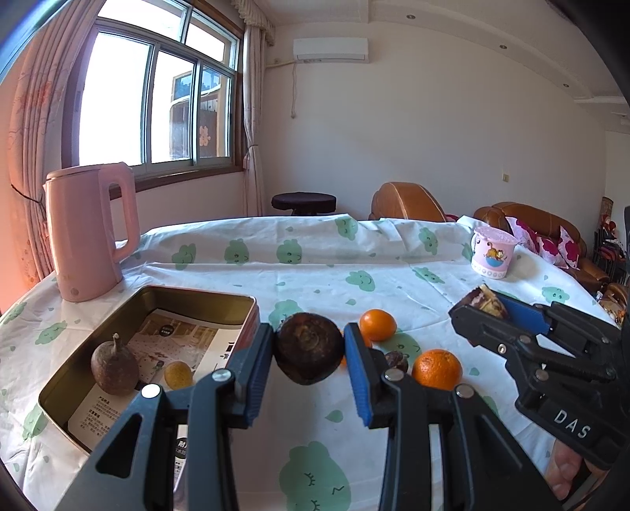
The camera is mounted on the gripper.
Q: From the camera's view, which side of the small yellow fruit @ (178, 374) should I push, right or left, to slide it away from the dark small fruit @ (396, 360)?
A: Right
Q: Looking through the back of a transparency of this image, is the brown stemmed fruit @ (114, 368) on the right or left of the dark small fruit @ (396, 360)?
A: Right
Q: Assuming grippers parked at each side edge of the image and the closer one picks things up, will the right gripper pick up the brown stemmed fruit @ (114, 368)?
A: No
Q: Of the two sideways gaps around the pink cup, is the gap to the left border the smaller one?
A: No
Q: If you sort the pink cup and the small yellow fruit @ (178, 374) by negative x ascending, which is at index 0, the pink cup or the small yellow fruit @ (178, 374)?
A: The pink cup
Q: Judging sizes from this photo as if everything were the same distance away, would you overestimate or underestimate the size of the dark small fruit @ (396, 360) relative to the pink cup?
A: Overestimate
